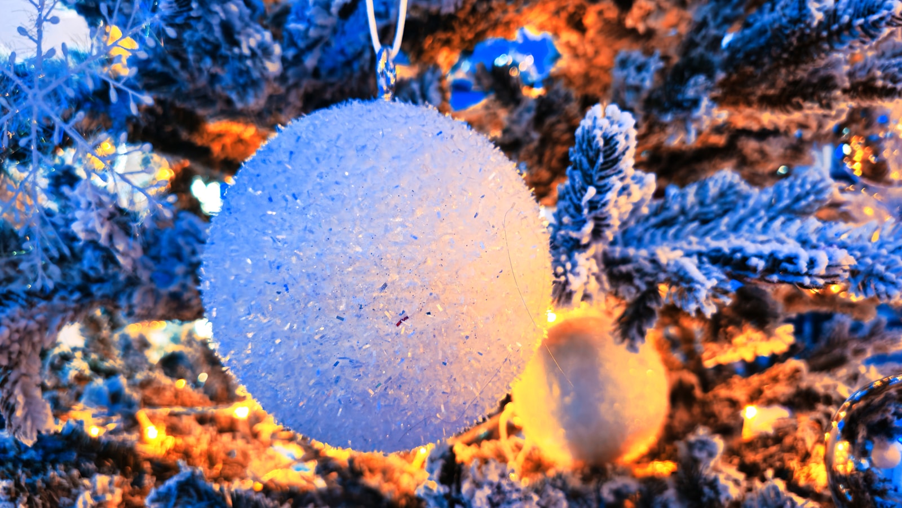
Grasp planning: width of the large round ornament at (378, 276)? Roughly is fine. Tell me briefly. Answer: I'd say 98 millimetres.
